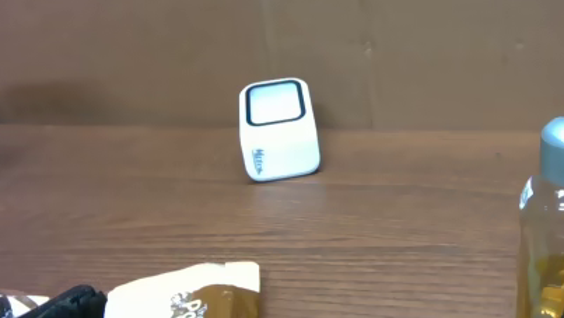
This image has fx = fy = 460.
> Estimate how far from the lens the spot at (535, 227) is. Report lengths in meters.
It's roughly 0.213 meters from the lens.
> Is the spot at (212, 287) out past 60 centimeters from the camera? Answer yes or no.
No.
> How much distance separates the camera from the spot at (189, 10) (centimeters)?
The spot at (189, 10) sits about 68.4 centimeters away.
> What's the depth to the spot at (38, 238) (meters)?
About 0.529 meters from the camera.
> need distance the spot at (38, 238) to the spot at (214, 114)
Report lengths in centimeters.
Roughly 31.5 centimeters in a straight line.
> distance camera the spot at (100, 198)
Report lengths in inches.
23.3 inches, roughly.
